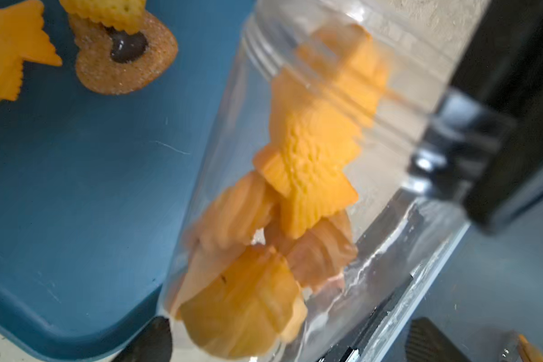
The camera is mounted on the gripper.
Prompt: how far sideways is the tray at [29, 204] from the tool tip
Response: 0.138 meters left to line up with the tray at [29, 204].

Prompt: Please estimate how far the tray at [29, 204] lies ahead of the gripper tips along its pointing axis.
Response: The tray at [29, 204]: 0.071 meters.

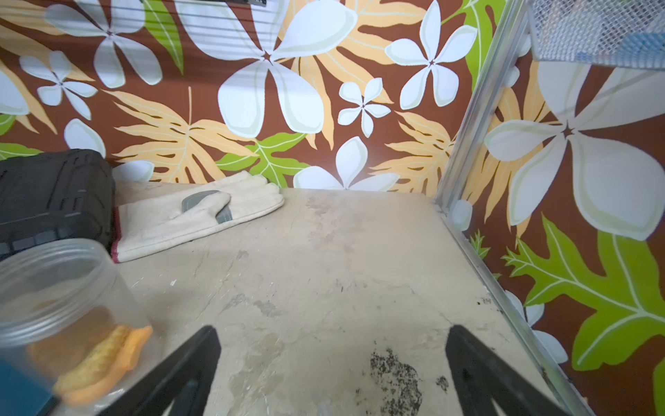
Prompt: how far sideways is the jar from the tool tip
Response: 0.167 meters left to line up with the jar.

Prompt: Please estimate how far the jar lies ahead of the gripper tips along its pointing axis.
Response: The jar: 0.036 meters.

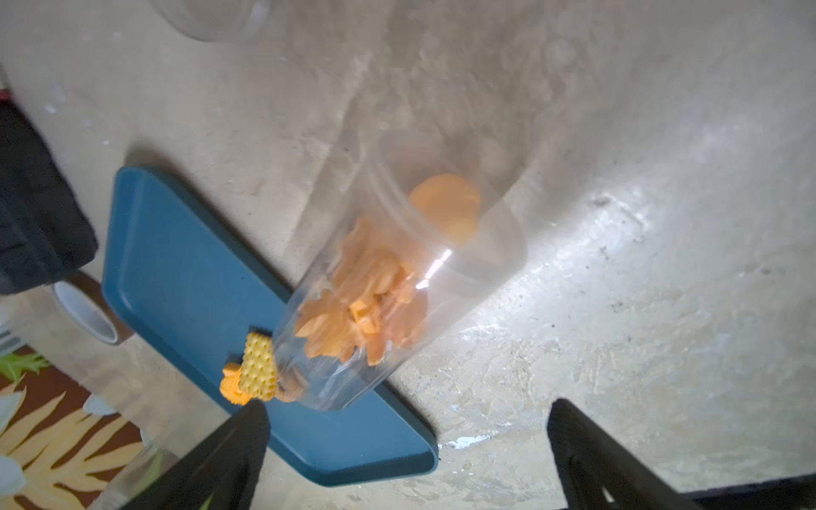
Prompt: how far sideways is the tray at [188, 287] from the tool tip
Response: 0.189 meters left to line up with the tray.

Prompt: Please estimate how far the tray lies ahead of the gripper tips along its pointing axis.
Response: The tray: 0.144 meters.

